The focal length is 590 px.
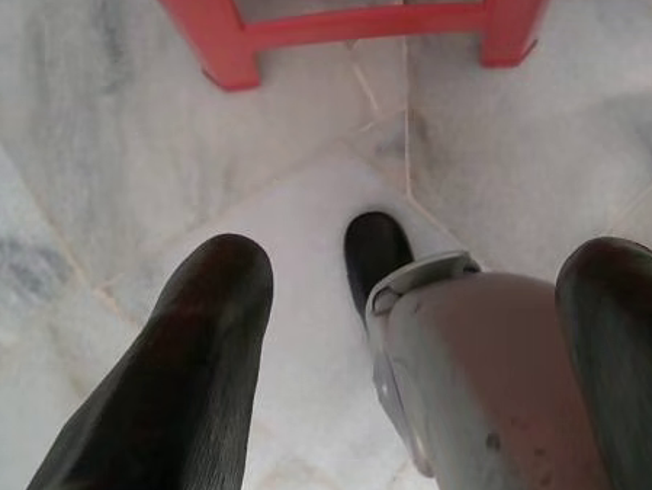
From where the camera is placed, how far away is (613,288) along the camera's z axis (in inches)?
3.25

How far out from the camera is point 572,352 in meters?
0.093

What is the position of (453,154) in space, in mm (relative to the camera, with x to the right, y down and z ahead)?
(135, -94, 608)

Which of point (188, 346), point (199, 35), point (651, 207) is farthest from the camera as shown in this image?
point (651, 207)

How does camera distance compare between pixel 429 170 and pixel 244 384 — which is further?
pixel 429 170

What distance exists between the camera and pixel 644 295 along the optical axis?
77 mm

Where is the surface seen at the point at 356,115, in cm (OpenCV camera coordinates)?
(3.3, -13.5, 61.4)

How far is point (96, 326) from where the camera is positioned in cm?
65.6

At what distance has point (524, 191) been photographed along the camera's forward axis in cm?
60.3

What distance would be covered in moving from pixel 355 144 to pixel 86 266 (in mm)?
319

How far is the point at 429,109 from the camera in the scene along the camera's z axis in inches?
23.93

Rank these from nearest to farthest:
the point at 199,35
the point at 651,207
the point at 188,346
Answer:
1. the point at 188,346
2. the point at 199,35
3. the point at 651,207

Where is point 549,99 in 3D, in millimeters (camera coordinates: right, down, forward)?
(234, -152, 597)

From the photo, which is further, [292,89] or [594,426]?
[292,89]

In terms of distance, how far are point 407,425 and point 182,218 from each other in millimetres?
482

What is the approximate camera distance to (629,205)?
593 mm

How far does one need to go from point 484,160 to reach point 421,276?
1.119 feet

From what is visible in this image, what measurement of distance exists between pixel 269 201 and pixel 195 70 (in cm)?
15.7

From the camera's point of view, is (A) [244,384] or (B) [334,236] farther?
(B) [334,236]

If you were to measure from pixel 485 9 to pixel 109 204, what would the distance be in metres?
0.429

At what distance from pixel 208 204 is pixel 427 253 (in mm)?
239

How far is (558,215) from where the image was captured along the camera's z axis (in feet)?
1.974

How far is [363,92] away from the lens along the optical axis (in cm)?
61.2
